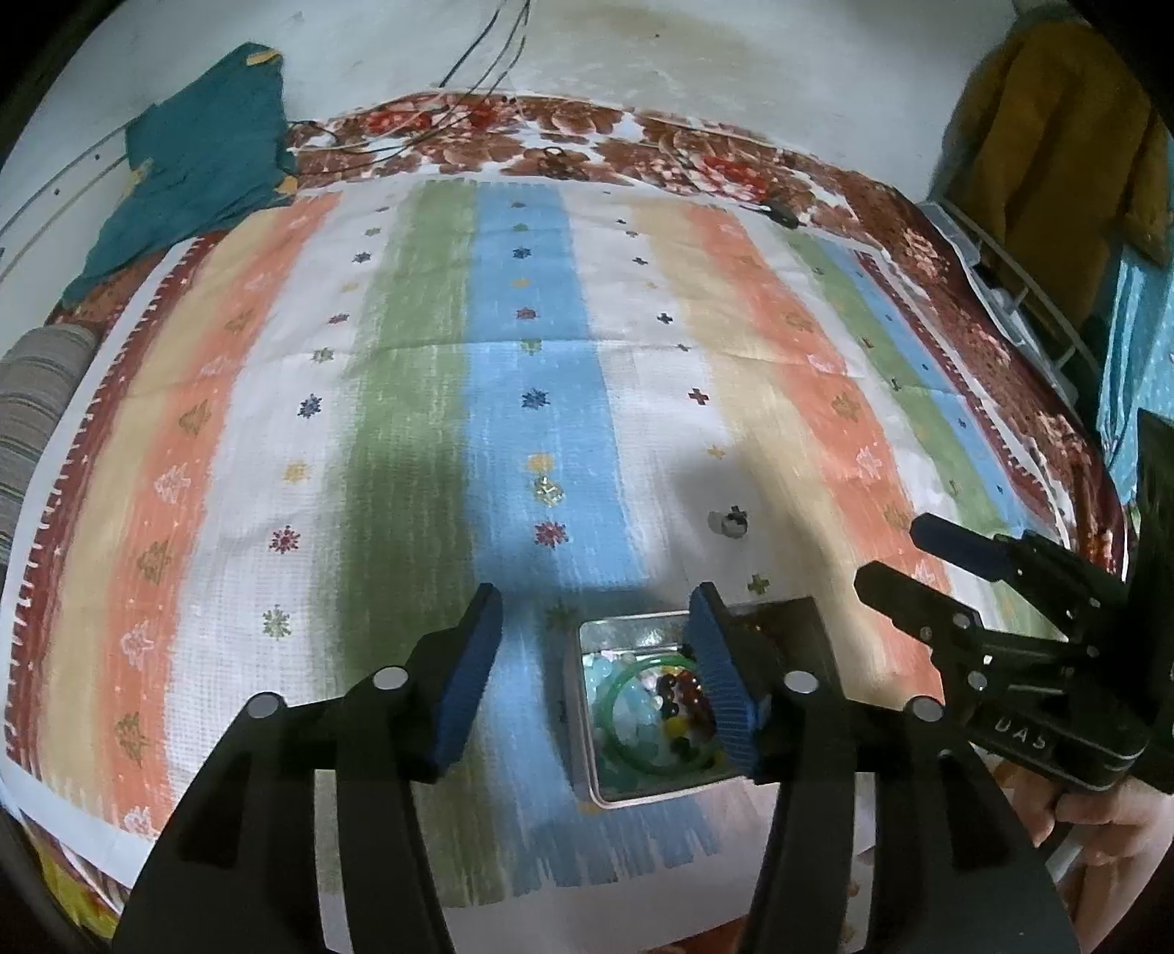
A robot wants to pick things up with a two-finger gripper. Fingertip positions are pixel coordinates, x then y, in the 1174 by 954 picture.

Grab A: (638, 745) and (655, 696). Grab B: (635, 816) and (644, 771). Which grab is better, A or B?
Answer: B

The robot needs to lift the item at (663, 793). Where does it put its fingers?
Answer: [[624, 826], [652, 761]]

